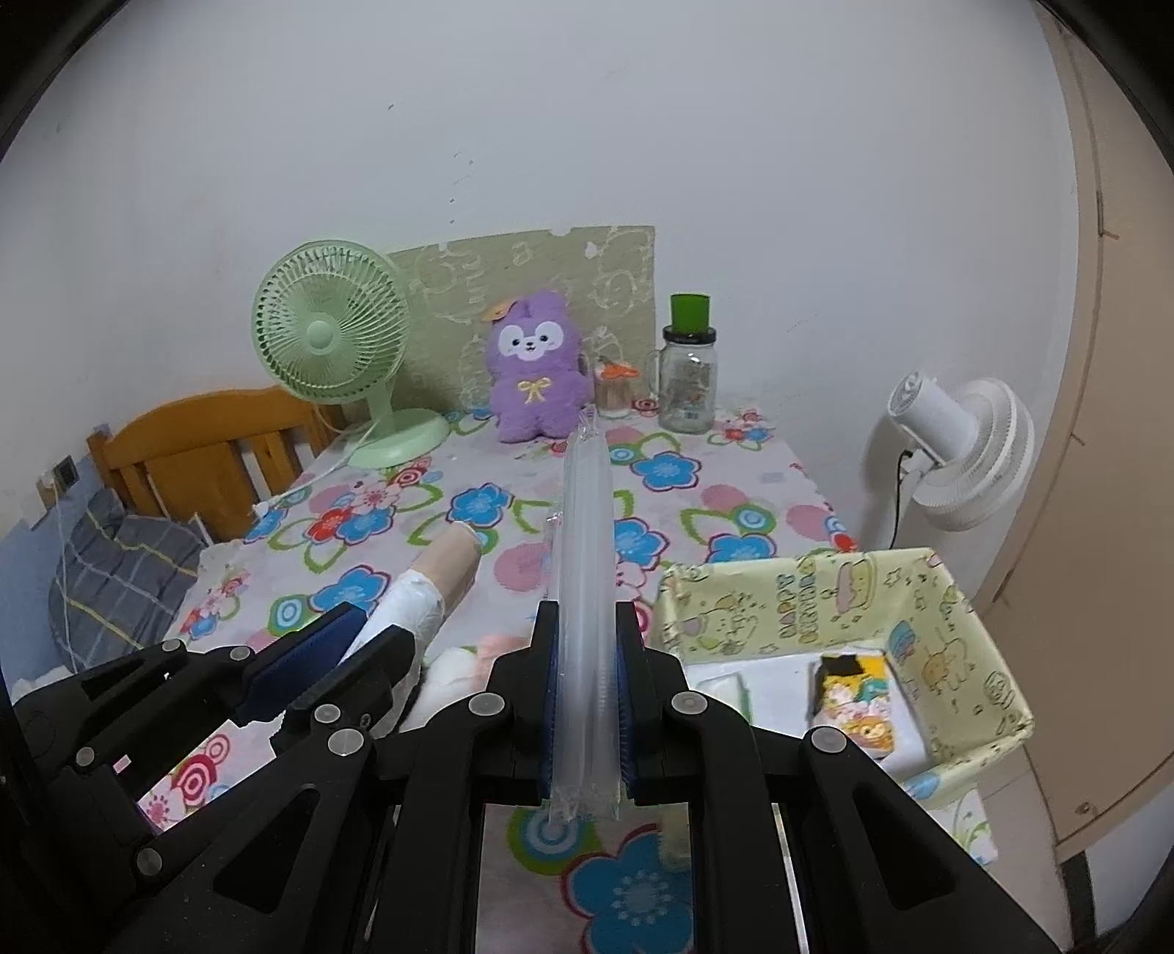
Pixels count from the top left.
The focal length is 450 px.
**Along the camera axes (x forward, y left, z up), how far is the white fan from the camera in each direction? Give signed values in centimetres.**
53.2, -60.6, 4.9

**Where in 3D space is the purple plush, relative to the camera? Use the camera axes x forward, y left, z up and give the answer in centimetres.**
58.3, 5.7, 14.6

